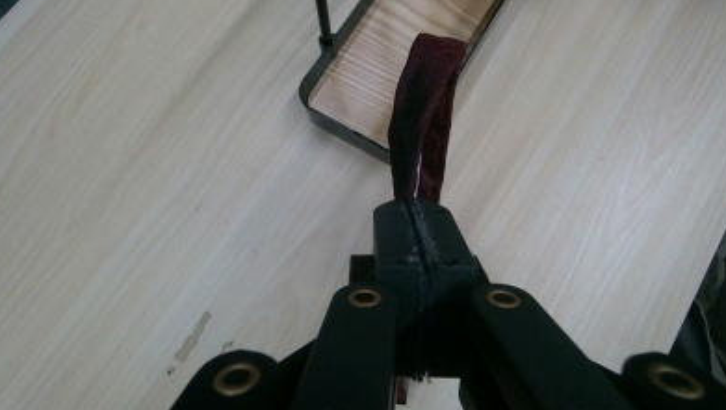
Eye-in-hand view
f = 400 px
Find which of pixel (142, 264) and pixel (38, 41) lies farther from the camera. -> pixel (38, 41)
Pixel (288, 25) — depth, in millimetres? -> 344
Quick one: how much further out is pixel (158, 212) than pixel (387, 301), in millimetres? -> 239
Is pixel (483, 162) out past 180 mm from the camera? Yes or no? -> Yes
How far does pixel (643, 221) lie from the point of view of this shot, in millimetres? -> 293
